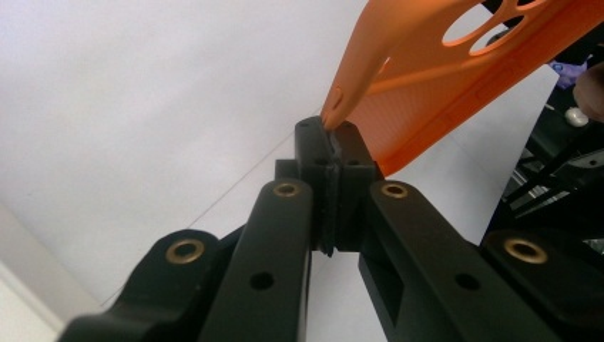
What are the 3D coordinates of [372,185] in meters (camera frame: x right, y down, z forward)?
(0.019, 0.004, 0.083)

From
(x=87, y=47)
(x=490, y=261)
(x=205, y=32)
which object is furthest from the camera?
(x=205, y=32)

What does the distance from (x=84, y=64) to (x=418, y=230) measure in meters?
0.265

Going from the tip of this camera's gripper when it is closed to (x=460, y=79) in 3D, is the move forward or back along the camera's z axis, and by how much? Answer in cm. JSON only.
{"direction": "forward", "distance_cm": 3.7}

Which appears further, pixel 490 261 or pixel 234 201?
pixel 234 201

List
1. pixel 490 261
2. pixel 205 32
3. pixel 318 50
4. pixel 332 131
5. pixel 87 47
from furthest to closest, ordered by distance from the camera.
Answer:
pixel 318 50 > pixel 205 32 > pixel 87 47 > pixel 332 131 > pixel 490 261

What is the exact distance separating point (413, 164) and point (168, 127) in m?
0.224

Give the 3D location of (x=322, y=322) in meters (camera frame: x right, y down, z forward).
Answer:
(0.015, 0.110, 0.224)

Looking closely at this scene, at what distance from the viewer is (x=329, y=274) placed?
0.780 feet

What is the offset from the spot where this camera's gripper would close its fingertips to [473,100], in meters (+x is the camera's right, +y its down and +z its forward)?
(0.085, -0.032, 0.053)

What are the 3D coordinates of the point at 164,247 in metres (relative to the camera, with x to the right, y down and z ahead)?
(-0.028, 0.016, 0.063)

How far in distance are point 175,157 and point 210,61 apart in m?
0.093

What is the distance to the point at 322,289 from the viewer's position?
23.2 centimetres

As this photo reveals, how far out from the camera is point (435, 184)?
0.997 feet

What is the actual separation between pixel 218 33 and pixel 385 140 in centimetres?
19.0

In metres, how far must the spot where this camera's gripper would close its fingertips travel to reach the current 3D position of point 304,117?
0.176

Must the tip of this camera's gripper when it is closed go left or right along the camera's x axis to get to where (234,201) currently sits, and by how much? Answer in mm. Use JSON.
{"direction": "left", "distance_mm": 56}

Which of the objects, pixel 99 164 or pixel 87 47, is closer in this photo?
pixel 99 164

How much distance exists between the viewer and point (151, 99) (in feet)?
0.777

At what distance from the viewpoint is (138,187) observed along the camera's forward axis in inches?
8.38

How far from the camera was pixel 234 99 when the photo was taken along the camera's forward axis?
0.856 feet

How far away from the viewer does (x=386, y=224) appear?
0.068 metres

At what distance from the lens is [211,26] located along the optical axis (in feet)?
0.912

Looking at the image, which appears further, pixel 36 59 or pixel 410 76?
pixel 36 59

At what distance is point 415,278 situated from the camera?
0.056 metres

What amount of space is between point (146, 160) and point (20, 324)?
11.3cm

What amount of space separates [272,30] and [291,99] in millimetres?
77
